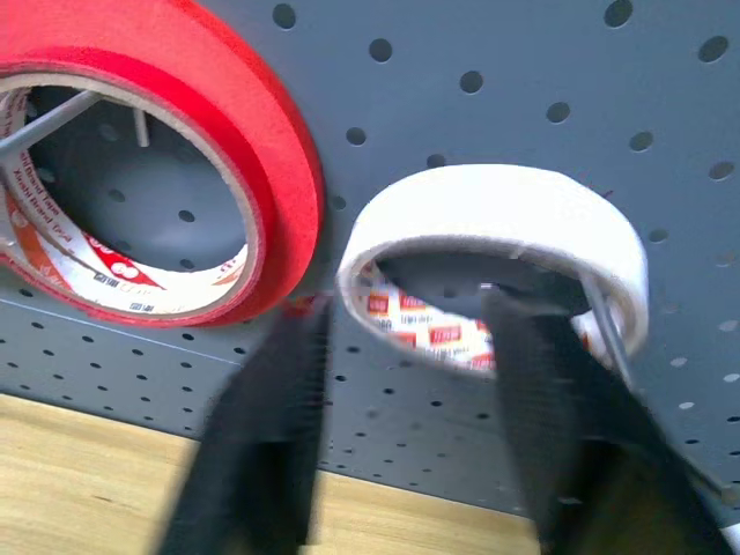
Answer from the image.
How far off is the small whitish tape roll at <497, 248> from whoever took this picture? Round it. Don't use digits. five inches
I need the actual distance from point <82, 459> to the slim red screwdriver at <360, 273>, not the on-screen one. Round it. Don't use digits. slim red screwdriver not found
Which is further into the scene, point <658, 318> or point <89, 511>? point <89, 511>
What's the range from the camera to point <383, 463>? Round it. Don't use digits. eleven inches
